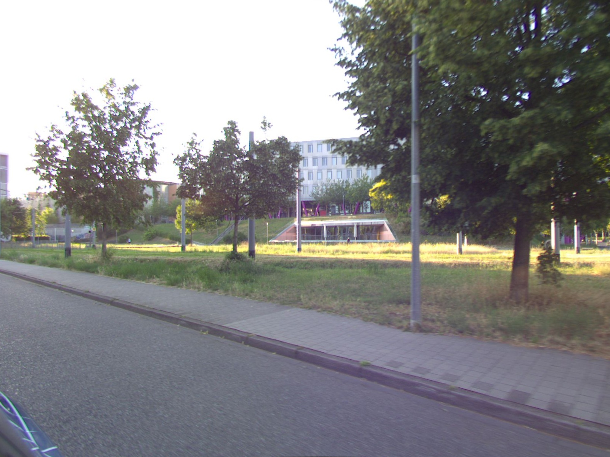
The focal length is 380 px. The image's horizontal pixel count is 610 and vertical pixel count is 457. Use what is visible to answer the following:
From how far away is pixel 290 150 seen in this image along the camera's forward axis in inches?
616

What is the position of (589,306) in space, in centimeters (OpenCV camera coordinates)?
(497, 133, 645)

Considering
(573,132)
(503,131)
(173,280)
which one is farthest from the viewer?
(173,280)

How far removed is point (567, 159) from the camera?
16.2 feet

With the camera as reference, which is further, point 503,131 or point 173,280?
point 173,280

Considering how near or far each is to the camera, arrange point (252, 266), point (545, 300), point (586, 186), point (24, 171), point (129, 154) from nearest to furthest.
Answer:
point (586, 186)
point (545, 300)
point (252, 266)
point (24, 171)
point (129, 154)

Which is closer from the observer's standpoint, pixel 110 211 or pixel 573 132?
pixel 573 132

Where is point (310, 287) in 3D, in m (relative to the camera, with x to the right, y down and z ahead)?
(0.16, 1.62, 10.68)

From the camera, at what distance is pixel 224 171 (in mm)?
13877

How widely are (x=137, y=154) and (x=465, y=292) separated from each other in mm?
16538

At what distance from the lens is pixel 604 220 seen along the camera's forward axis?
5.62 m

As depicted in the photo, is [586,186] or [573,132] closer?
[573,132]

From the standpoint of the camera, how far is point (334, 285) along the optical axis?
36.6 ft

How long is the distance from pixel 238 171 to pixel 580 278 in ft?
39.4

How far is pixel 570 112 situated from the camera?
14.3ft

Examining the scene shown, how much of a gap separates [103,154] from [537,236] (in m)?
17.2

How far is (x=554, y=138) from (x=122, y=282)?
1222 cm

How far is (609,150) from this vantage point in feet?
14.5

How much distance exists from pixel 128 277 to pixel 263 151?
638 centimetres

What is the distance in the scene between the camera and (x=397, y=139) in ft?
21.5

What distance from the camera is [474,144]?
5.91m

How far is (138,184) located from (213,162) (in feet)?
15.4

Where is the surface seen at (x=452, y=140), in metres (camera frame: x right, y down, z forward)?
(2.31, -1.34, 5.86)
